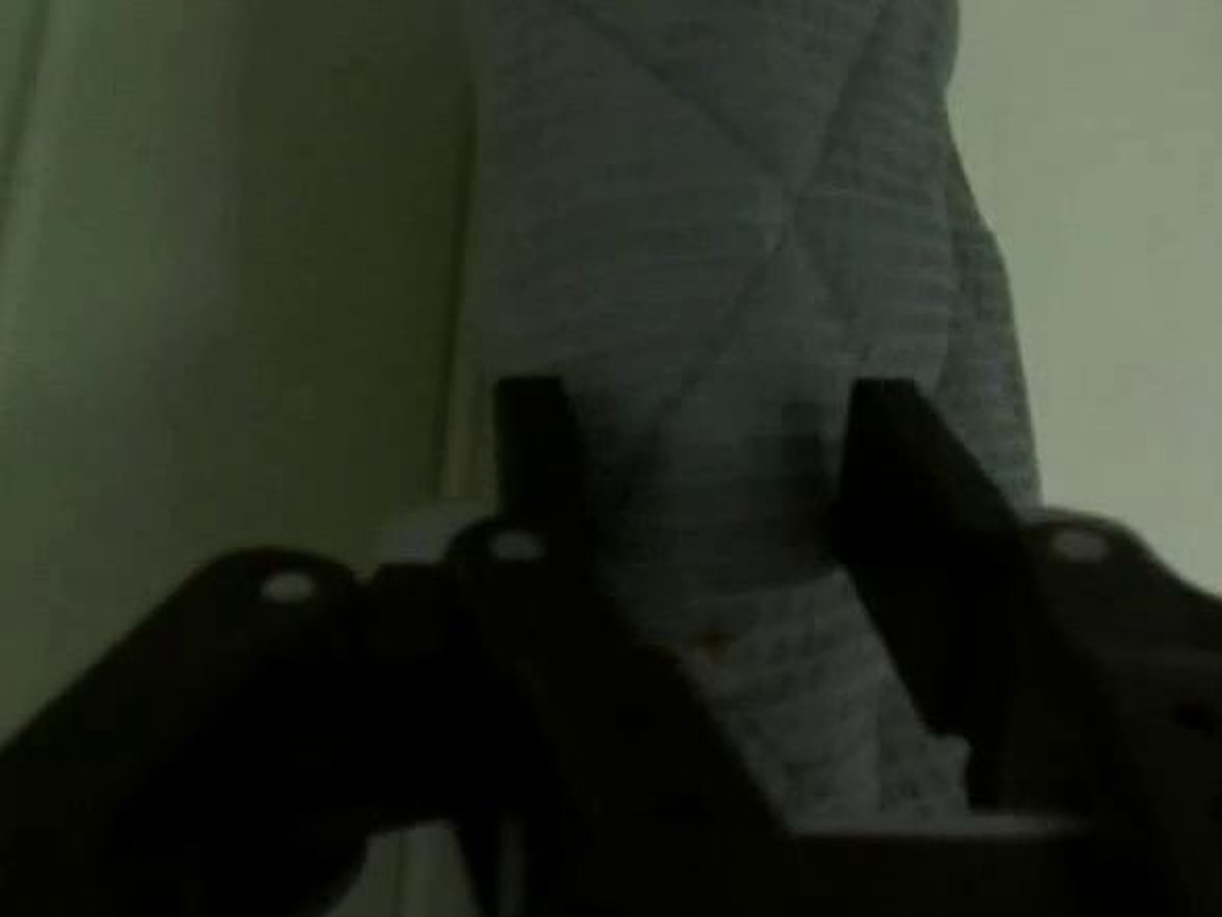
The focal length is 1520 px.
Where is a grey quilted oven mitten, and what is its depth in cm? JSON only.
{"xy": [724, 217], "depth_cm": 17.1}
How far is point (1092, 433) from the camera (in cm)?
39.0
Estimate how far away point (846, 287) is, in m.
0.174
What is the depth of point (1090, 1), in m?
0.433
